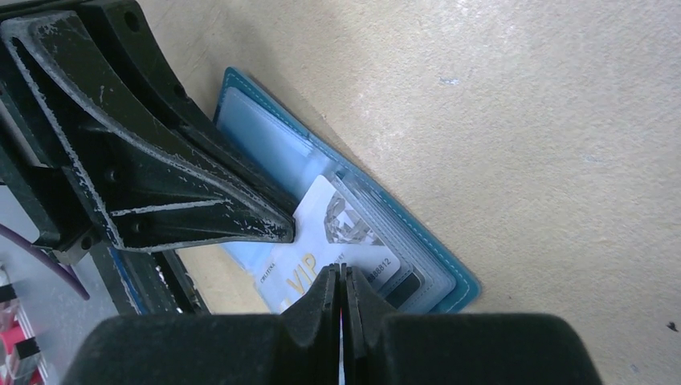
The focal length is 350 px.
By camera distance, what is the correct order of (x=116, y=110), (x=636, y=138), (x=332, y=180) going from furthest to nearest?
(x=332, y=180), (x=116, y=110), (x=636, y=138)

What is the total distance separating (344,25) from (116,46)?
93 mm

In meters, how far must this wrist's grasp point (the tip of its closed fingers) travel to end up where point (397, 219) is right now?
0.036

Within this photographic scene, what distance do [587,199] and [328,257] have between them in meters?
0.103

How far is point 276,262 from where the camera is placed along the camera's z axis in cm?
18.2

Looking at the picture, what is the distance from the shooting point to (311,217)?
16.4cm

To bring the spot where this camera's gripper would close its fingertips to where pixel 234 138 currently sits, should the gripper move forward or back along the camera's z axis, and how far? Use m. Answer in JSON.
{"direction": "forward", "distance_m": 0.041}

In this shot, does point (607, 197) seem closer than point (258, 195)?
Yes

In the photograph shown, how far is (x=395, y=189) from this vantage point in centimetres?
15.4

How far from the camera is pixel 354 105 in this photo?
15.8 cm

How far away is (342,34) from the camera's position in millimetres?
154

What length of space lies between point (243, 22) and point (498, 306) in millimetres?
186

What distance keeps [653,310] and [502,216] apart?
0.174 feet

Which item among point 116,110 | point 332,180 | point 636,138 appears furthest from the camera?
point 332,180

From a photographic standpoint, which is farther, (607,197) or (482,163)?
(482,163)

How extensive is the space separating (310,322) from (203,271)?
20.8cm

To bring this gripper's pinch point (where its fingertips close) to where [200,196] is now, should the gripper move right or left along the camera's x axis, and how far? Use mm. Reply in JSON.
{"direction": "left", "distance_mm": 64}

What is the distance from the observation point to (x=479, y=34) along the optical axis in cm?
12.3

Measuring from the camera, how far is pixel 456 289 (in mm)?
141

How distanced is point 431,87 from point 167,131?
0.108 metres

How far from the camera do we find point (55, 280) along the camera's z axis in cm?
46.8

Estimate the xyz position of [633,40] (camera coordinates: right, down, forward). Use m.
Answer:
(0.083, -0.045, 0.100)

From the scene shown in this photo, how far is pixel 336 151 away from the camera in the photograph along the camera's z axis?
168 millimetres

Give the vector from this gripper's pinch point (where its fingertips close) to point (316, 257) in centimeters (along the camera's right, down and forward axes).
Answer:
(-1.2, -0.7, 1.8)

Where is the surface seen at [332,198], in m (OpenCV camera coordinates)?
(-0.006, 0.001, 0.154)

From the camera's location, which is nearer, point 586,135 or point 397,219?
point 586,135

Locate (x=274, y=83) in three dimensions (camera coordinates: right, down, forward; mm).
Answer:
(-38, -59, 182)
